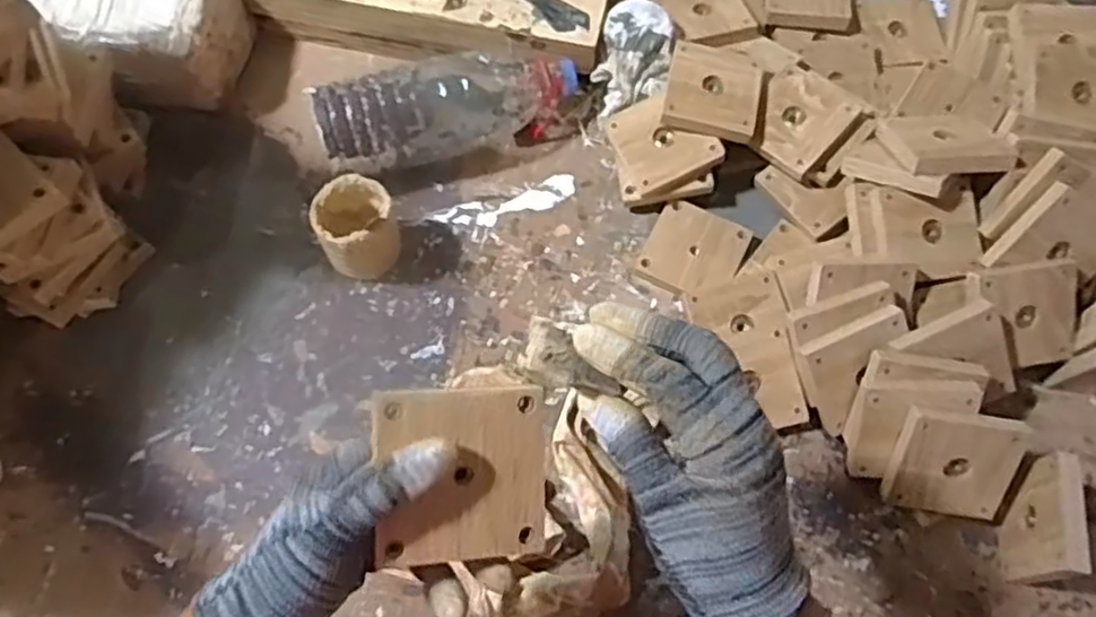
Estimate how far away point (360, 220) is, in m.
0.621
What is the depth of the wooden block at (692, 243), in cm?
68.5
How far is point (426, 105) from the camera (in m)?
0.657
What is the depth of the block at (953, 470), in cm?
57.1
